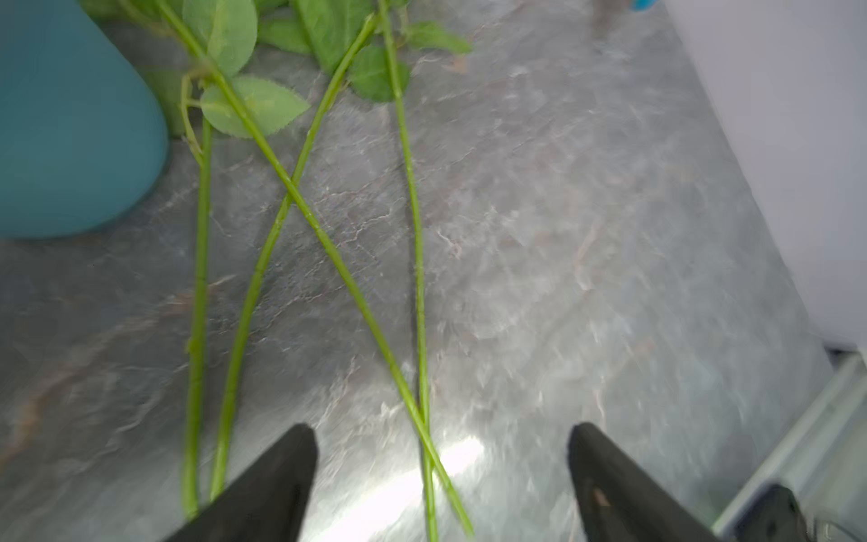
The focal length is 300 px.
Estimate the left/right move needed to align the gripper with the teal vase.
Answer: For the teal vase: 5.4 in to the left.
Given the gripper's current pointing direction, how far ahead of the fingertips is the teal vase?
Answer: The teal vase: 2.6 in.
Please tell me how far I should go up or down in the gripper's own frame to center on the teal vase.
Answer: Offset is 3.2 in up.
